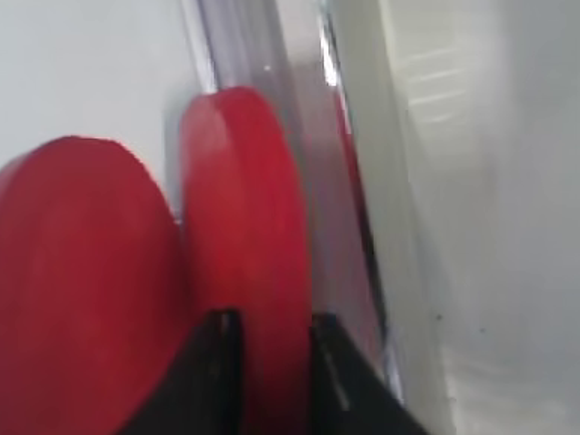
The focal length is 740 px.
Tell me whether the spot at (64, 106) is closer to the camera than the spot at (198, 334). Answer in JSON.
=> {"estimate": false}
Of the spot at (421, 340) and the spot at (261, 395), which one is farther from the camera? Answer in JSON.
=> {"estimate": "spot at (421, 340)"}
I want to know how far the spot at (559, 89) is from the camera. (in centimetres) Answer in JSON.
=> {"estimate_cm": 15.6}
